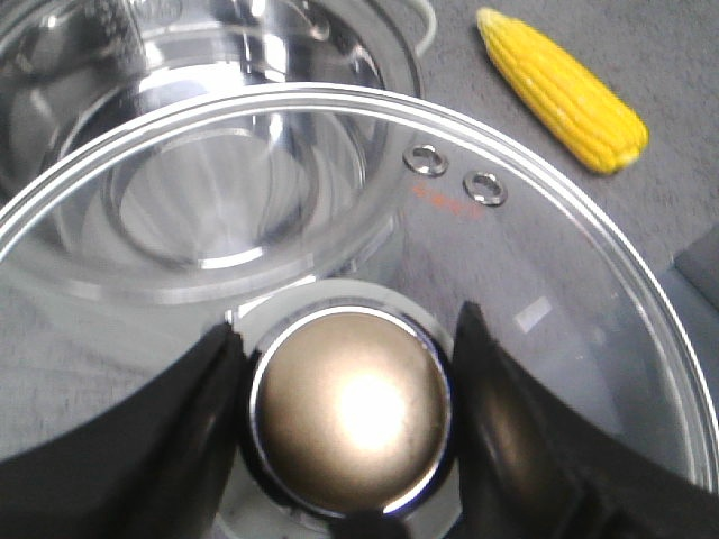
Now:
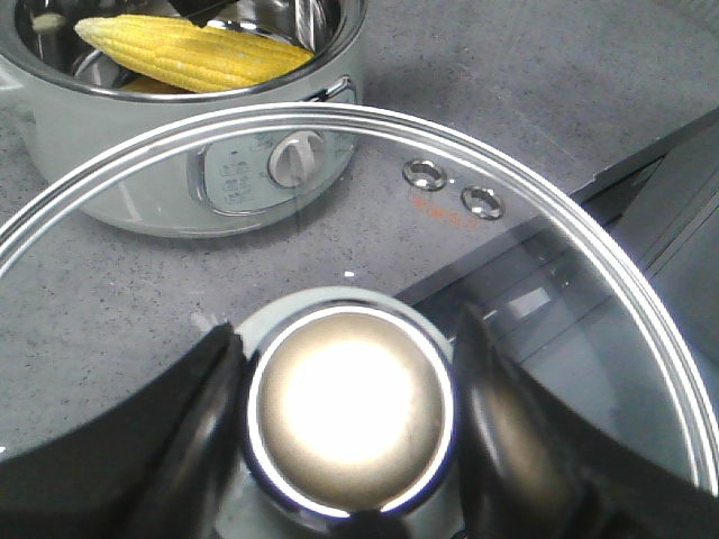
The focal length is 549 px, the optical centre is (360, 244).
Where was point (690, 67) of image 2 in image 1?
out of view
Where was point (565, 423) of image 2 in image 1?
on the gripper
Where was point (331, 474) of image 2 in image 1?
moved
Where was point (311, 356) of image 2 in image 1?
moved
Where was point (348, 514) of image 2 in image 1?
moved
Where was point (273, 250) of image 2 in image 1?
hidden
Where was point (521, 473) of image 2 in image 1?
on the gripper
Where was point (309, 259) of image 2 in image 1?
hidden
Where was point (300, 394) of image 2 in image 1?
moved
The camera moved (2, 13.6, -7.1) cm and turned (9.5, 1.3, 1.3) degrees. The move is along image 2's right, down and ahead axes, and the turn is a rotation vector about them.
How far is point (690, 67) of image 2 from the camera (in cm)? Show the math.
Same point in image 1: out of view, so can't triangulate
Depth by eye ≈ 60.0 cm
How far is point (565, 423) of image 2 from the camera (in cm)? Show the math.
Same point in image 1: it moves with the camera, so can't triangulate
Depth by eye ≈ 8.3 cm
